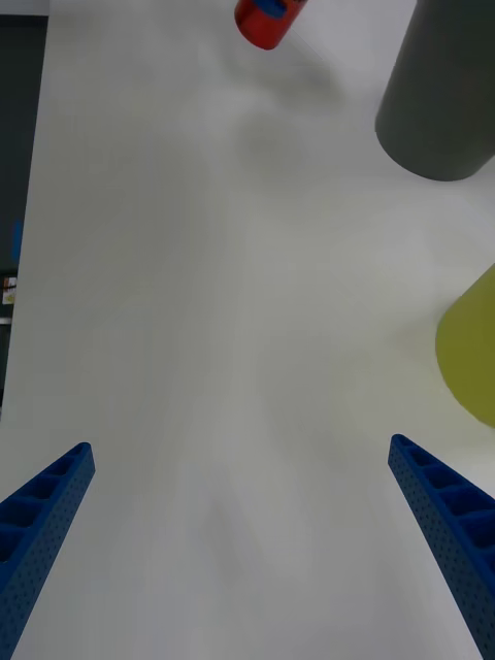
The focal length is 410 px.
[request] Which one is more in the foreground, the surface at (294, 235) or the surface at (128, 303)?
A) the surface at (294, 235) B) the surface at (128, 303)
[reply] B
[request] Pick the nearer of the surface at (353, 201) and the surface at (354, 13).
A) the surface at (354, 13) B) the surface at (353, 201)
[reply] B
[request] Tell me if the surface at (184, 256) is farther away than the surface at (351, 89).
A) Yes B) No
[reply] B
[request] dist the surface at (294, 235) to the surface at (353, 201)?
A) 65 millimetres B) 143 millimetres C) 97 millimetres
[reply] C
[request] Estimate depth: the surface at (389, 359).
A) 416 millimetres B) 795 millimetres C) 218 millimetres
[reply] A
